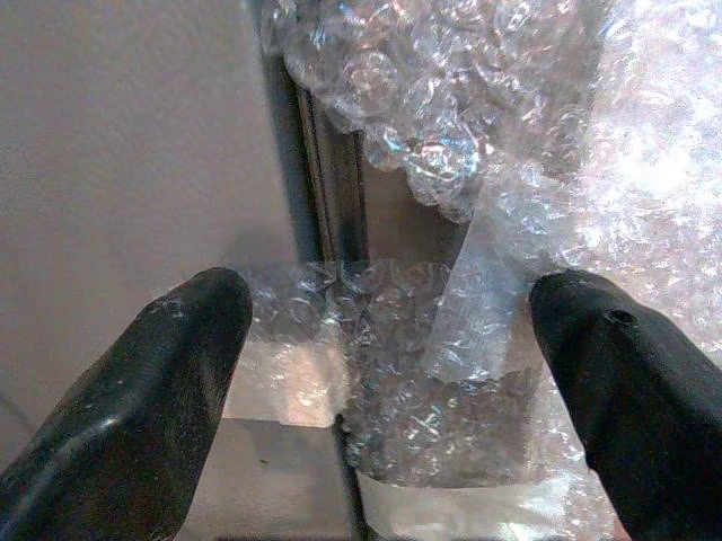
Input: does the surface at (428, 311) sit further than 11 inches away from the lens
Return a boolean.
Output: false
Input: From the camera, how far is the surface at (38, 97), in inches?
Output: 3.9 inches
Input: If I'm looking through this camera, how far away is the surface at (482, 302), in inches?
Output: 4.1 inches
